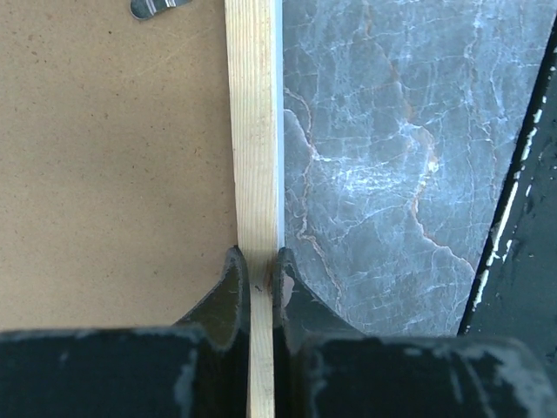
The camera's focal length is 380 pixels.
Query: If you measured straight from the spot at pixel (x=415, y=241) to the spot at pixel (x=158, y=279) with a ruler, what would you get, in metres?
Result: 0.15 metres.
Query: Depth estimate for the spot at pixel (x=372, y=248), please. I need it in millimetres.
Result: 228 millimetres.
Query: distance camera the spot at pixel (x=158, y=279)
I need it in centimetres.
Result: 22 centimetres.
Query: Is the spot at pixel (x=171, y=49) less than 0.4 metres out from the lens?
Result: Yep.
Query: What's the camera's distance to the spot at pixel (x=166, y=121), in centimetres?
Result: 18 centimetres.
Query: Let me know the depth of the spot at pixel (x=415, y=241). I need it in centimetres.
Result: 23 centimetres.
